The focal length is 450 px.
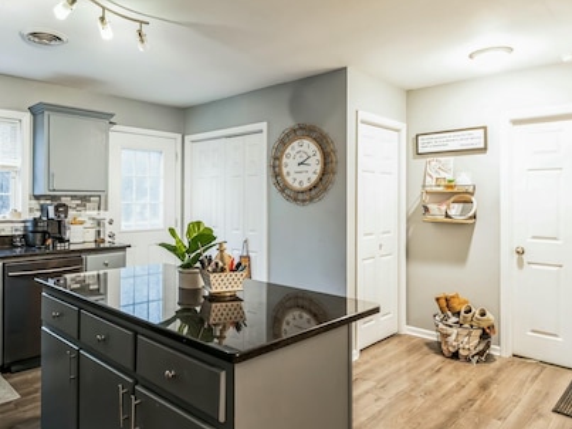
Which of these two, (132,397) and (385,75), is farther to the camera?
(385,75)

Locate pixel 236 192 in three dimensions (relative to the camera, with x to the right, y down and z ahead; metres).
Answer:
(-0.54, -0.24, 4.73)

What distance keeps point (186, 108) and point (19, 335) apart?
3068 mm

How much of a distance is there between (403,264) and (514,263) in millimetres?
950

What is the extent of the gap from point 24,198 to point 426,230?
12.6ft

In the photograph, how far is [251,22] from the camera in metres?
2.80

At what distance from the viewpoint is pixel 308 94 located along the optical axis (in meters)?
4.06

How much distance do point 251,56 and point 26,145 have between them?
227cm

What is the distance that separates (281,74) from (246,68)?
0.35m

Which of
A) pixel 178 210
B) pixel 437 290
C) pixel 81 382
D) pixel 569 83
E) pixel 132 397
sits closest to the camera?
pixel 132 397

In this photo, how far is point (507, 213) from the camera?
13.4 ft

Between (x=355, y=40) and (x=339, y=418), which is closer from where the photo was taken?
(x=339, y=418)

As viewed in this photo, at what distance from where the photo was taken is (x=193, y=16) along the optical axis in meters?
2.67

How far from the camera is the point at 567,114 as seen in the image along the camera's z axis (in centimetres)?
379

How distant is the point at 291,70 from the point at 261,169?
107 centimetres

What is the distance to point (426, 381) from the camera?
352 centimetres

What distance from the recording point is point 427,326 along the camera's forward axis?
4.56 meters

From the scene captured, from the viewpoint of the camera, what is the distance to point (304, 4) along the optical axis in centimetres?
259

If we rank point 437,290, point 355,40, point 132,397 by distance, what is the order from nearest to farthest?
point 132,397 < point 355,40 < point 437,290

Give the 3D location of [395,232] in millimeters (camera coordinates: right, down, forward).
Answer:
(1054, 168, 4550)

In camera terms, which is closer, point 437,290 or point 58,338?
point 58,338

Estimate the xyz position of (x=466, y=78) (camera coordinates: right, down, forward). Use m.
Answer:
(1.61, -1.23, 4.20)

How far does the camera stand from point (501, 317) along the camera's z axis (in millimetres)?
4114
